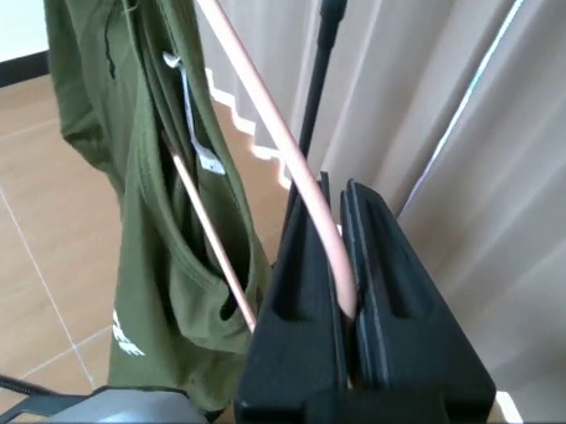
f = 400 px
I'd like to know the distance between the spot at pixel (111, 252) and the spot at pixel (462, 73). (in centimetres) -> 100.7 cm
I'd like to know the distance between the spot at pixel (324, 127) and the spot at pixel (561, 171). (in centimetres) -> 58.8 cm
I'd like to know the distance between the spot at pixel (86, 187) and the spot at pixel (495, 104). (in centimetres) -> 115.8 cm
